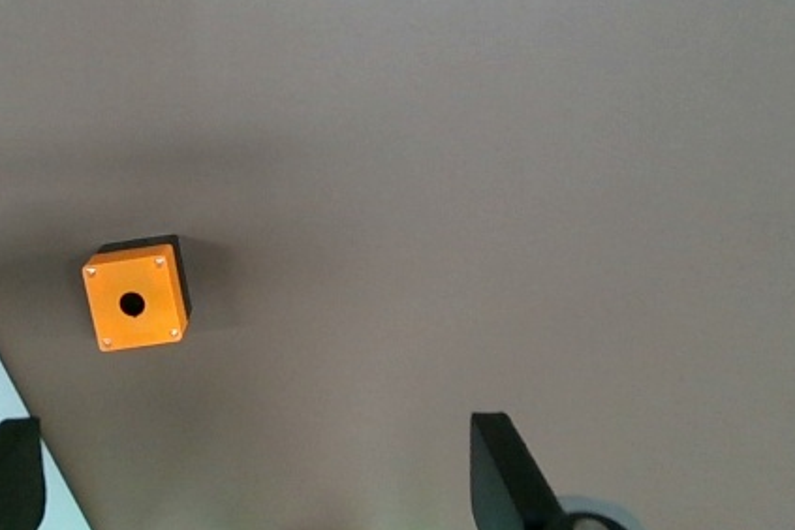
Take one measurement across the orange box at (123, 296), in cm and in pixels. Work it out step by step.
Actual span ≈ 8.1 cm
Edges: (89, 302), (185, 286)
Span in the image = sqrt((185 - 89)^2 + (302 - 286)^2) = 97 px
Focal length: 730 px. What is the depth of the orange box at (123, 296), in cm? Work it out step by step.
Depth = focal length * actual span / span in the image = 730 * 8.1 / 97 = 61.0 cm
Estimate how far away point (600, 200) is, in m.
0.65
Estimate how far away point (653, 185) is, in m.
0.65
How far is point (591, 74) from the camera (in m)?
0.63
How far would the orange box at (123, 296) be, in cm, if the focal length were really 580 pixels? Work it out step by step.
Depth = focal length * actual span / span in the image = 580 * 8.1 / 97 = 48.4 cm
